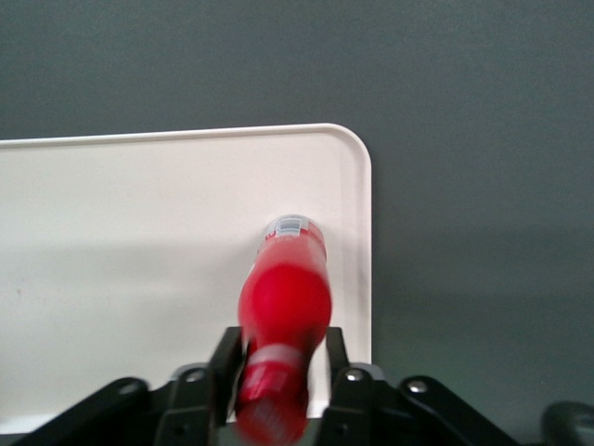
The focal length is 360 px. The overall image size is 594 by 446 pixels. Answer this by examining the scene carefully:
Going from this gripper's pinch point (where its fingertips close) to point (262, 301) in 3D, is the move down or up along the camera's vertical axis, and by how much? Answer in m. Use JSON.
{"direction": "up", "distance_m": 0.021}

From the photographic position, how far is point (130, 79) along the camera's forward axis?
26.2 centimetres

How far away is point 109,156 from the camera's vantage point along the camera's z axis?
275 mm

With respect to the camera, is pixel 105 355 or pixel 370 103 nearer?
pixel 370 103

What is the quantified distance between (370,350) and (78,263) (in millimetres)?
260

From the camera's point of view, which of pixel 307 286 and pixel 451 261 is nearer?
pixel 307 286

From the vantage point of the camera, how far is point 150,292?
304 mm

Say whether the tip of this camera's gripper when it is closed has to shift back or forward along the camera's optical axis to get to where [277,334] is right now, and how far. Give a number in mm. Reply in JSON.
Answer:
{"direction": "back", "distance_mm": 21}

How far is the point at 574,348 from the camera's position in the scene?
0.318m

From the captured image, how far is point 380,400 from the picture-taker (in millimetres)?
100

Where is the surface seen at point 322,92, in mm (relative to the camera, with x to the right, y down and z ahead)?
(16, -97, 263)

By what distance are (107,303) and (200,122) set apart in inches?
6.95

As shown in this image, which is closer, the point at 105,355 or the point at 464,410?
the point at 464,410

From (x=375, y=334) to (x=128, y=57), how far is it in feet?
0.971

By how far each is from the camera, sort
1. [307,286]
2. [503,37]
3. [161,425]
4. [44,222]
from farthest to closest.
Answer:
[44,222]
[503,37]
[307,286]
[161,425]

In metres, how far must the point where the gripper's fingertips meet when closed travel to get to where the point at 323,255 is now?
0.082

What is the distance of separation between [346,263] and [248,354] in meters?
0.170

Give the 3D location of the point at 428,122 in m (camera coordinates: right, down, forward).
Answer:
(0.096, -0.076, 0.269)

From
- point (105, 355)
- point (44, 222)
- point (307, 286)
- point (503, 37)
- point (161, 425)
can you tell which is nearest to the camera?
point (161, 425)

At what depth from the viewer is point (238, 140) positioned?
0.889ft

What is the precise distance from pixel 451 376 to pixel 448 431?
27.6 centimetres

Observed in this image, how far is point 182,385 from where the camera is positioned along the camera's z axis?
0.342 feet

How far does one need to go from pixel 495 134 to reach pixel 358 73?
0.375 ft

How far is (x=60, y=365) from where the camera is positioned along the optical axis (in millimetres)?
323

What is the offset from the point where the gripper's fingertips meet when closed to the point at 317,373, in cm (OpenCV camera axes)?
(2.4, 7.6, 15.3)

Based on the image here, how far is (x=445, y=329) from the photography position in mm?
314

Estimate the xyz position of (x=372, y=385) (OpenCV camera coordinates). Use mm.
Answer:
(21, 47, 103)
